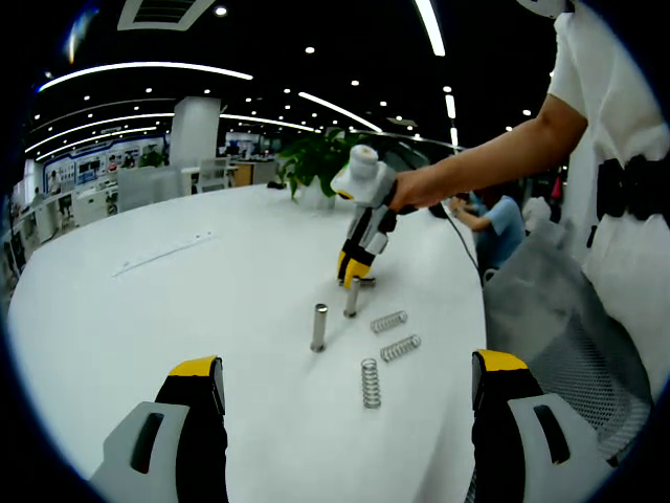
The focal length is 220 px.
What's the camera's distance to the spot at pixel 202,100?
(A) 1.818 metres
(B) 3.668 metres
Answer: (B) 3.668 metres
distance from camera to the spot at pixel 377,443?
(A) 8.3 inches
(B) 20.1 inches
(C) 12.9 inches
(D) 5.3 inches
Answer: (D) 5.3 inches
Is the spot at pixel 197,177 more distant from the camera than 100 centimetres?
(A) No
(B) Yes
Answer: (B) Yes
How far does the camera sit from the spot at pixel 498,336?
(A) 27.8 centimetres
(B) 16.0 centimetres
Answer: (A) 27.8 centimetres
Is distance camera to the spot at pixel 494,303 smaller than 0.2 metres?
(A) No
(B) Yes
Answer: (A) No
